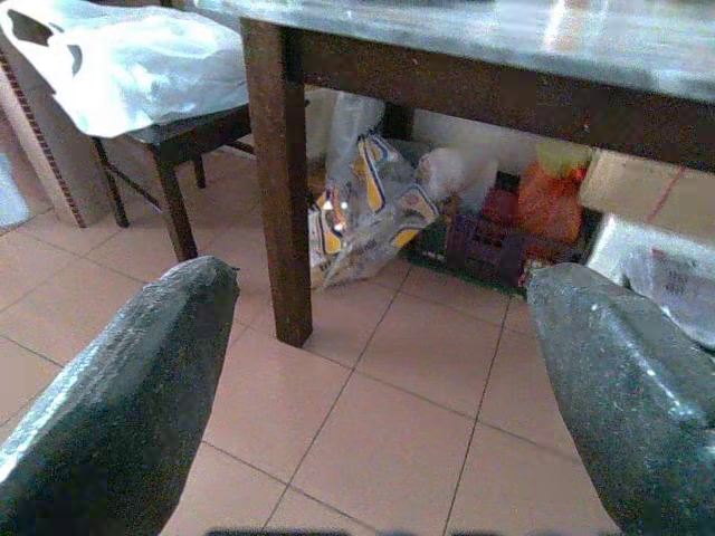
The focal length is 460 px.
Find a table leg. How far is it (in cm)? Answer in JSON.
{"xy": [276, 95], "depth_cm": 62.2}
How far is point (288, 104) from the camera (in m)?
0.638
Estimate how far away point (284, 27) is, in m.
0.567
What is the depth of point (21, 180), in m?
1.244
